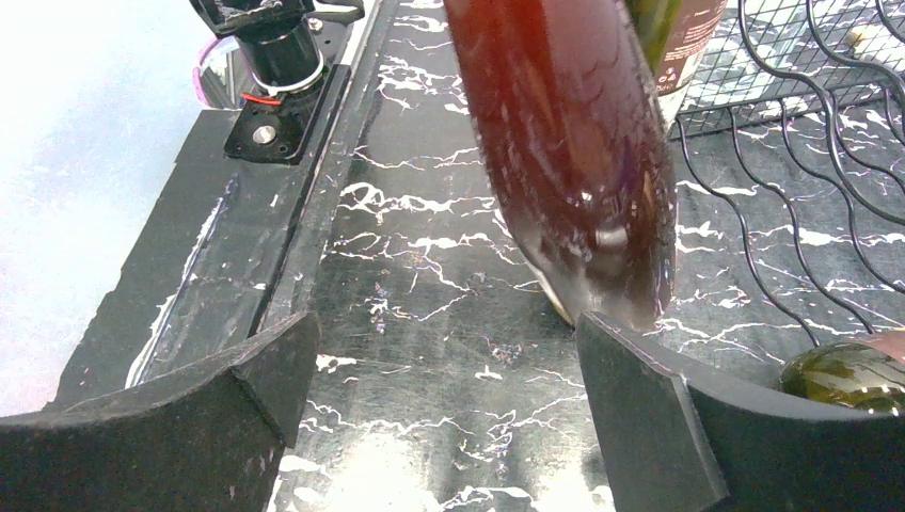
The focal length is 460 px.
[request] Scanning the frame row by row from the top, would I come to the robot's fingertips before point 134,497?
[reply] Yes.
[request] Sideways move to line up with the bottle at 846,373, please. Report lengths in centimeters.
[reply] 18 cm to the right.
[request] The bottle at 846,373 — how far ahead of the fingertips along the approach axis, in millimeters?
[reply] 11 mm in the pointing direction.
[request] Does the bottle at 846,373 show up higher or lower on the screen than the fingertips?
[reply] The bottle at 846,373 is lower in the frame.
